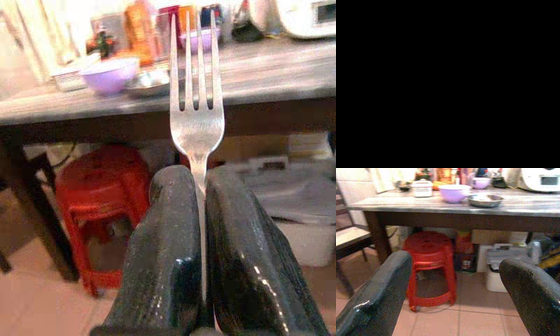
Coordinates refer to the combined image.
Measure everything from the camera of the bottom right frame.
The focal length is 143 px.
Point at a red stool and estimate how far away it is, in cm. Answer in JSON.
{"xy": [430, 263], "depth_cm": 78.0}
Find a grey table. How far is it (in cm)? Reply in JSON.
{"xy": [441, 204], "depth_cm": 60.8}
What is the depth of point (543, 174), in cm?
82.0
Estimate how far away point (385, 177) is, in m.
1.083
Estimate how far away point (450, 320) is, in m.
0.920
